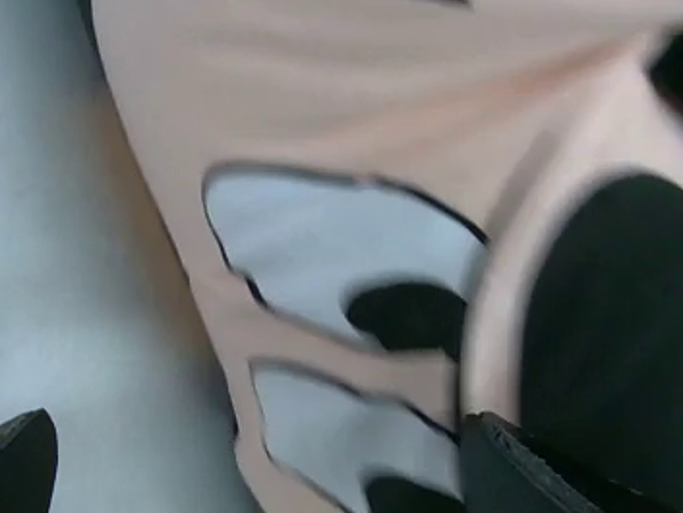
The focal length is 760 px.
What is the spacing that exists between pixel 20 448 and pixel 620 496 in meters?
0.095

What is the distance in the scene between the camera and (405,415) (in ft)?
0.540

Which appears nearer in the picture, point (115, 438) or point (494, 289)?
point (494, 289)

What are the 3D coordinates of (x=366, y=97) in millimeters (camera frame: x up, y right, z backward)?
(29, 4, -148)

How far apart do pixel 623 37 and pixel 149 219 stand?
19.9cm

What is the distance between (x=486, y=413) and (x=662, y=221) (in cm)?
4.6

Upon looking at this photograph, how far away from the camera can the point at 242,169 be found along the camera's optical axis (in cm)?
16.8

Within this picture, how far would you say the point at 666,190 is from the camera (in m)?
0.138

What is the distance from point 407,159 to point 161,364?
176 mm

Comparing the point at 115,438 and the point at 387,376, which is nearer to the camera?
the point at 387,376

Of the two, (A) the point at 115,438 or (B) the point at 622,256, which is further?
(A) the point at 115,438

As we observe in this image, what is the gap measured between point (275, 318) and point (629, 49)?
92 millimetres

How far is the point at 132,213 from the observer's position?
28.4 cm

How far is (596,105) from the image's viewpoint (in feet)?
0.447

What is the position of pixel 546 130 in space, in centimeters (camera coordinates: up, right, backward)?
(2.2, 3.6, -13.9)

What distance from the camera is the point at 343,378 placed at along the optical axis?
0.568 ft

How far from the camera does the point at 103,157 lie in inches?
10.87

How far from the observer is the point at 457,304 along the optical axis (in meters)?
0.152

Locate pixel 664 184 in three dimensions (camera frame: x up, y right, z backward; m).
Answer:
(0.012, 0.056, -0.138)

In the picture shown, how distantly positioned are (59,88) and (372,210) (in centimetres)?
15.8

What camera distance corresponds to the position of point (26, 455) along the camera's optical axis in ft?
0.417
